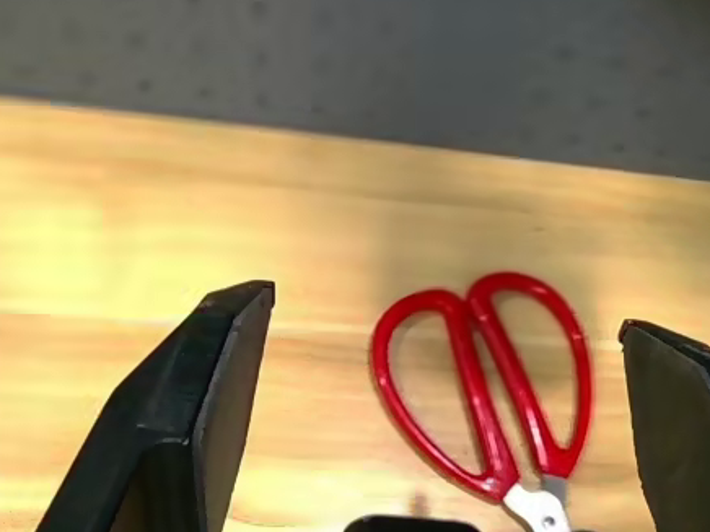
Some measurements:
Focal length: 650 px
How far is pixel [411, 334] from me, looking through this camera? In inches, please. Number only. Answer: 10.0
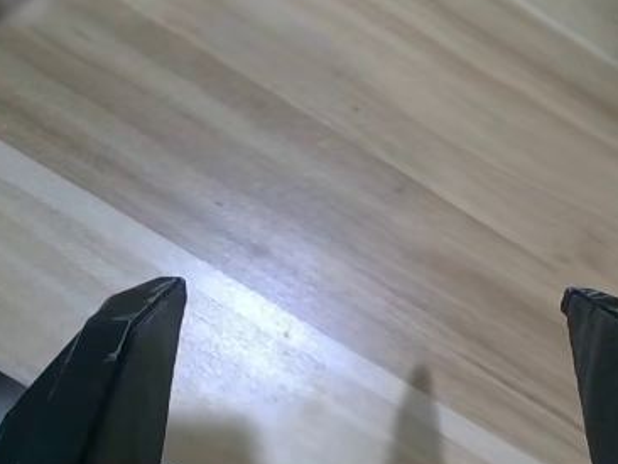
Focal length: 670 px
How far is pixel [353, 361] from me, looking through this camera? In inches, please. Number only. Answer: 7.3
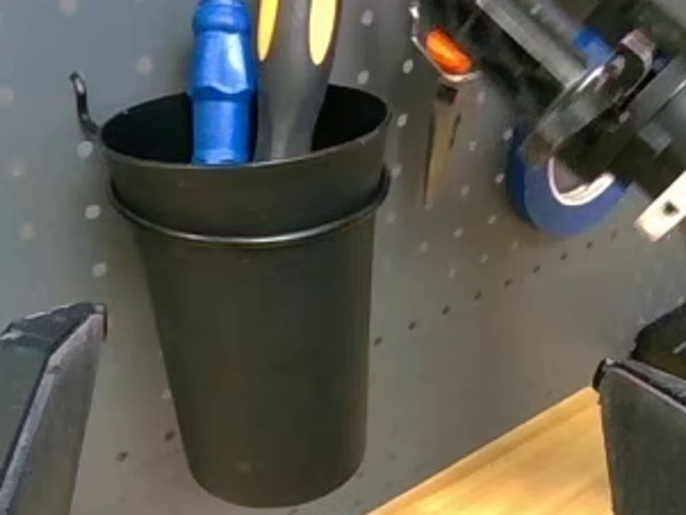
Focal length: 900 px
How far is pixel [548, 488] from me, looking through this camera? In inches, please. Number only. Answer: 21.6
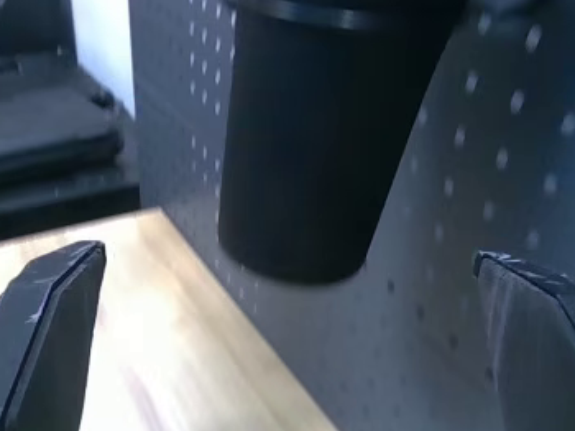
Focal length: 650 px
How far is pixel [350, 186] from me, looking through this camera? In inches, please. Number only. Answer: 9.0
